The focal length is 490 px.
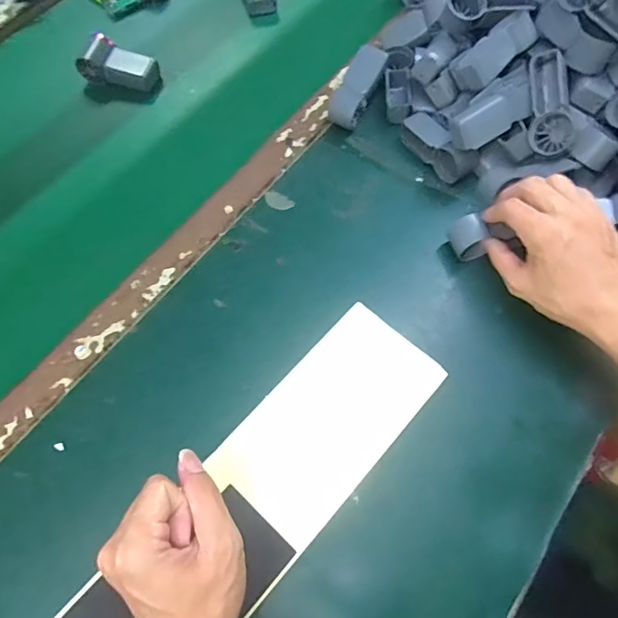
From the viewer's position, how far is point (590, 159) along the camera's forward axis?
1.550 feet

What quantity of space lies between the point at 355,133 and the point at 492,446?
14.49 inches

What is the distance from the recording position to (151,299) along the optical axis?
478mm

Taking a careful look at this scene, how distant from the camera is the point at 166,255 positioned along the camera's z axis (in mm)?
497

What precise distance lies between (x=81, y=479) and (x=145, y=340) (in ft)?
0.425

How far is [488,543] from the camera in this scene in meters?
0.384

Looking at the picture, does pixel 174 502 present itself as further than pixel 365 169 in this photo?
No

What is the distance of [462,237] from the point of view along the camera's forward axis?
1.565 ft

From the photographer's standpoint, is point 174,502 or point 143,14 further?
point 143,14

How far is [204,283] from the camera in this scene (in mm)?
487

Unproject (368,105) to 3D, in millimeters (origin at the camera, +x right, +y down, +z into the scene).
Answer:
(70, -238, 573)

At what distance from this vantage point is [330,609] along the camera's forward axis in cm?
38.1

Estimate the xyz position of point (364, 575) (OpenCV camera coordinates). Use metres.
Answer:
(0.044, 0.211, 0.388)

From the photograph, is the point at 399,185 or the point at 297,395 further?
the point at 399,185

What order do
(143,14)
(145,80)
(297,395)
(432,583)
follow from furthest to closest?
(143,14), (145,80), (297,395), (432,583)

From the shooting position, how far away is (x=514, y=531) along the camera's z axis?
384 millimetres

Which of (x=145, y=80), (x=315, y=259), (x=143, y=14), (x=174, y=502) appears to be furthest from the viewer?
(x=143, y=14)

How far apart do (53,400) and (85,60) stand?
1.339 ft

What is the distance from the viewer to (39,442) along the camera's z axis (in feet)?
1.401

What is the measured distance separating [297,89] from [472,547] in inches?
22.57

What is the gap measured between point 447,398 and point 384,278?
13.6cm

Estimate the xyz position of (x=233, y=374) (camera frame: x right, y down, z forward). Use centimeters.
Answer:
(-7.1, 6.2, 46.0)

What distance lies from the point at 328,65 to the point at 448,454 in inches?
20.66
